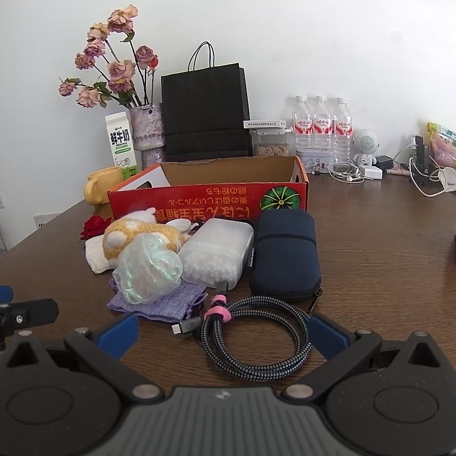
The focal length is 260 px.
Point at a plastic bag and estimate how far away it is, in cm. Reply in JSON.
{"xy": [148, 271], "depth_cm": 22.5}
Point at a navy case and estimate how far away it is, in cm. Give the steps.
Pixel: (285, 263)
Opposite edges: (253, 251), (317, 256)
Span in pixels = sqrt((317 - 253)^2 + (256 - 251)^2) = 64 px
True span ≈ 6.7 cm
Distance = focal length * true span / span in pixels = 260 * 6.7 / 64 = 27.2 cm
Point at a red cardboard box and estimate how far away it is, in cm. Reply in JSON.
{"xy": [240, 187], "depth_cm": 36.2}
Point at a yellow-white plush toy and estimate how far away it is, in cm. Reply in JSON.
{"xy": [122, 230], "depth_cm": 28.7}
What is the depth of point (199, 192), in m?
0.377
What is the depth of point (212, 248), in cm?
26.2
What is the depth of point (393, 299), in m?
0.225
